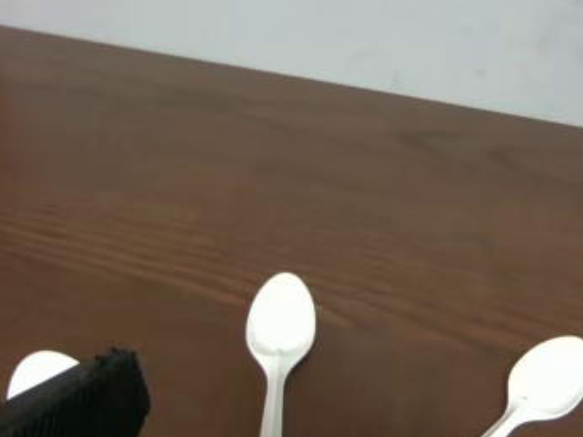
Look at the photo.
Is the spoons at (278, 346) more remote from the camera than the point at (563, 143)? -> No.
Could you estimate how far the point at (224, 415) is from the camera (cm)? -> Relative to the camera, the point at (224, 415) sits at a depth of 28.2 centimeters.
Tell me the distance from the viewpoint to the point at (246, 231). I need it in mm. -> From the viewpoint of this photo, the point at (246, 231) is 396 millimeters away.
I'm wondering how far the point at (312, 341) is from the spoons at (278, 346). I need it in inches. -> The Euclidean distance from the spoons at (278, 346) to the point at (312, 341) measures 0.9 inches.
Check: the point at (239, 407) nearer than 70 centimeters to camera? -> Yes.
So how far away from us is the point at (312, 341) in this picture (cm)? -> The point at (312, 341) appears at a camera distance of 31.7 centimeters.
